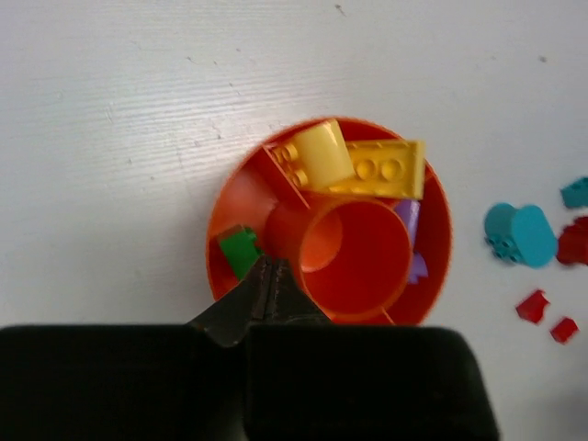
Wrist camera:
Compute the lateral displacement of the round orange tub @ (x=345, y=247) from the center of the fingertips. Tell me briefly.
About 48 mm right, I think.
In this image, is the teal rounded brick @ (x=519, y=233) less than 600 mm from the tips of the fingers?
Yes.
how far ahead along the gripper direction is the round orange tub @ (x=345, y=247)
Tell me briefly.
75 mm from the fingertips.
